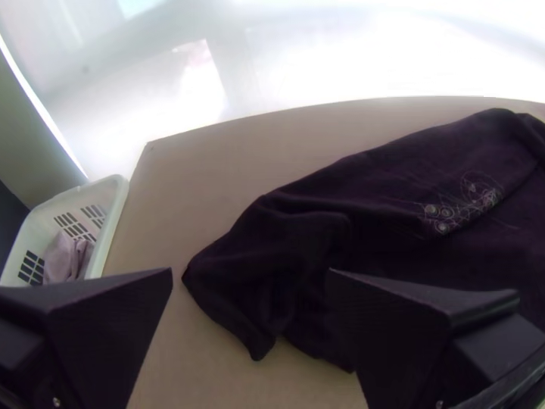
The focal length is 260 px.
Question: State how much farther from the camera the spot at column 75, row 160 is than the spot at column 195, row 389.
A. 744 mm B. 1215 mm C. 1984 mm D. 456 mm
Answer: D. 456 mm

Question: State how much farther from the camera the spot at column 245, row 198 is than the spot at column 261, row 358.
A. 127 mm B. 189 mm C. 85 mm
Answer: A. 127 mm

Question: State how much farther from the camera the spot at column 291, row 23 is than the spot at column 159, row 270.
A. 1155 mm B. 333 mm C. 2151 mm D. 621 mm
Answer: B. 333 mm

Question: How much distance separates the camera from the spot at column 424, row 374?
A. 192 mm B. 48 mm C. 96 mm
Answer: B. 48 mm

Question: Measure the straight-line distance from the spot at column 261, row 358 to the spot at column 159, row 270.
A. 80 mm B. 163 mm C. 40 mm
Answer: B. 163 mm

Question: What's the length of the vector from the spot at column 291, row 23 to the spot at column 424, row 374?
A. 1627 mm B. 545 mm C. 315 mm D. 941 mm
Answer: B. 545 mm

Question: Between the spot at column 75, row 160 and the spot at column 245, row 198, what's the distance?
A. 679 mm B. 448 mm
Answer: A. 679 mm

